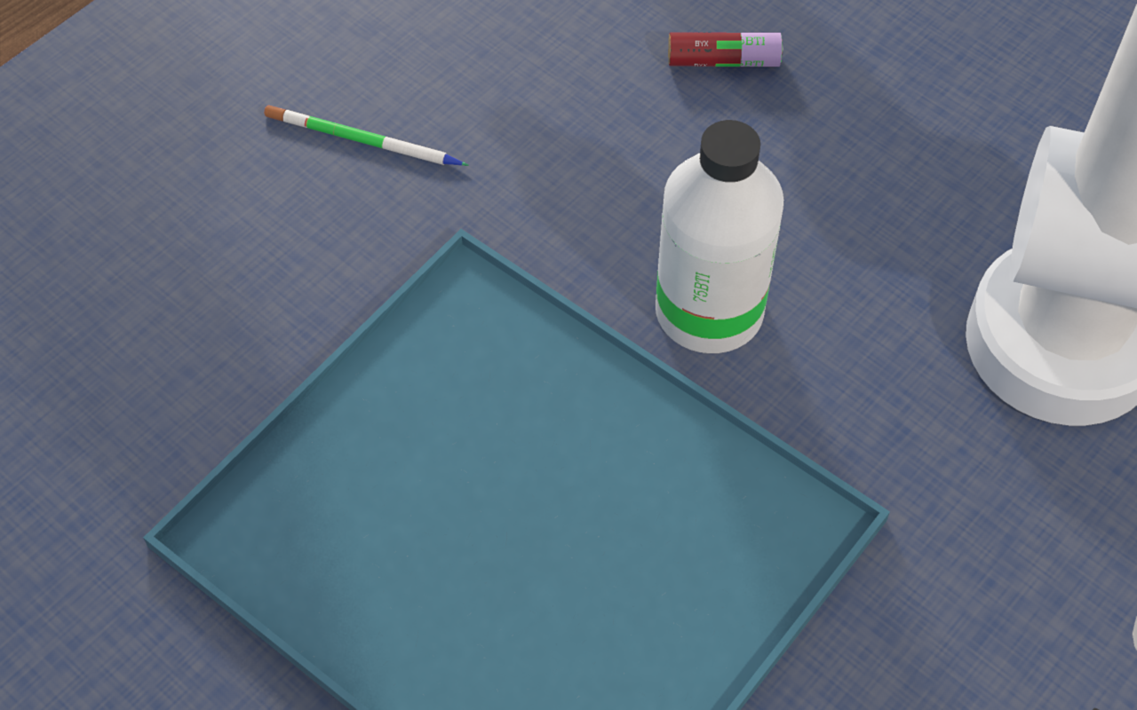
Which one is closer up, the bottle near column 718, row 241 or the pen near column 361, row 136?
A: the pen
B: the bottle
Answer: B
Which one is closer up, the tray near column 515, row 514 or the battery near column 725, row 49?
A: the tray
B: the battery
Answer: A
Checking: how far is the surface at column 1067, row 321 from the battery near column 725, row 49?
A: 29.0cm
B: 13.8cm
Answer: A
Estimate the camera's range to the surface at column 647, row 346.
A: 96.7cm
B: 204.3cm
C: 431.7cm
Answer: A
